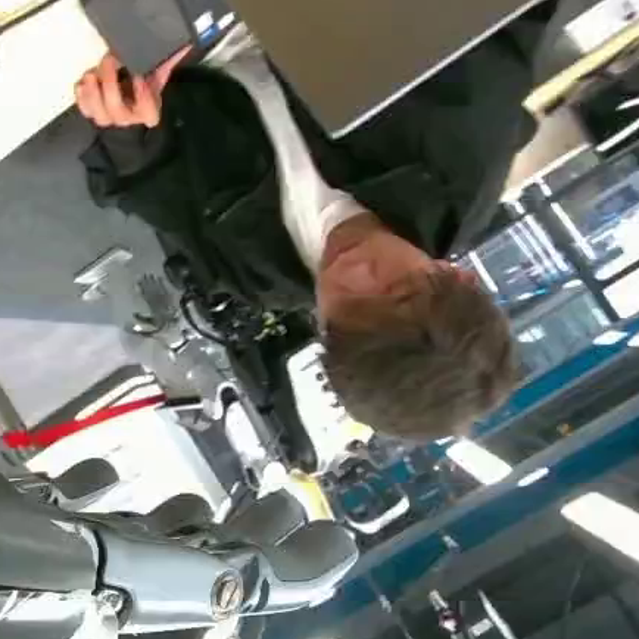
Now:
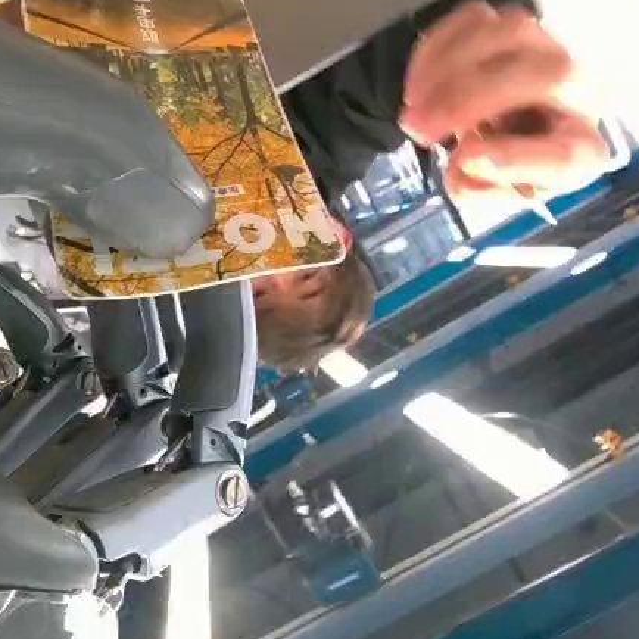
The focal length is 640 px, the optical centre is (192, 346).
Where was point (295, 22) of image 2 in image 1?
[399, 24]
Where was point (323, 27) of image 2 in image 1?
[433, 24]
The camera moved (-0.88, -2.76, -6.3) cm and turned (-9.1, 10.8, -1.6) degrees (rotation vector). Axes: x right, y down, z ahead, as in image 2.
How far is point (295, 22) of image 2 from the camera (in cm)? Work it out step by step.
Match in image 1: (399, 24)
Lens distortion: small
Without the rotation = (399, 24) rotated by (9.1, -10.8, 1.6) degrees = (296, -92)
Parallax in y = -92 − 22 = -114 px
Pixels from centre = -92 − 346 = -438 px
Depth = (focal length × move down − pixels from centre × move ahead) ÷ parallax = (640 × (-2.76) − (-438) × (-6.3)) ÷ (-114) = (-1766.4 − 2759.4) ÷ (-114) = -4525.8 ÷ (-114) = 39.7 cm
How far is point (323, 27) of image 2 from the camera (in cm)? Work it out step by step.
Match in image 1: (433, 24)
Lens distortion: small
Without the rotation = (433, 24) rotated by (9.1, -10.8, 1.6) degrees = (329, -87)
Parallax in y = -87 − 27 = -114 px
Pixels from centre = -87 − 346 = -433 px
Depth = (focal length × move down − pixels from centre × move ahead) ÷ parallax = (640 × (-2.76) − (-433) × (-6.3)) ÷ (-114) = (-1766.4 − 2727.9) ÷ (-114) = -4494.3 ÷ (-114) = 39.4 cm
